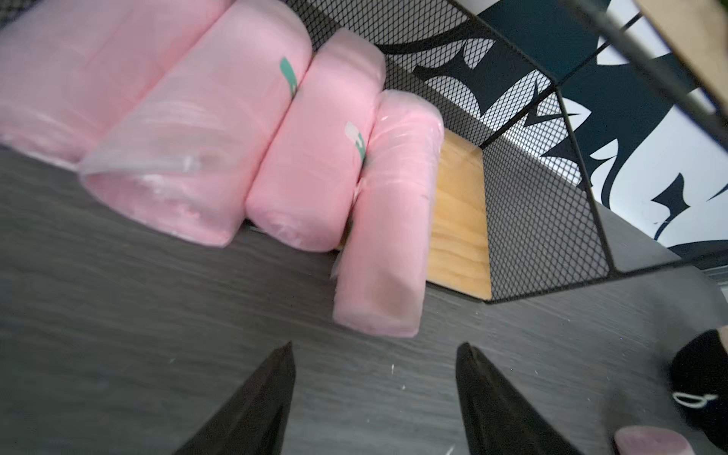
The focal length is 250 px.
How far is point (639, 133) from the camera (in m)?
0.35
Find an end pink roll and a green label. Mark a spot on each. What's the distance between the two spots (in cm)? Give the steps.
End pink roll: at (382, 264), depth ~ 12.3 cm
Green label: at (286, 68), depth ~ 14.3 cm
Difference across the image ~ 11.3 cm
Depth difference = 14.3 - 12.3 = 2.0 cm
Total distance = sqrt(difference across the image**2 + depth difference**2) = sqrt(11.3**2 + 2.0**2) = 11.5 cm
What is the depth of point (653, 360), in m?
0.29
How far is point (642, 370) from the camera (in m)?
0.28
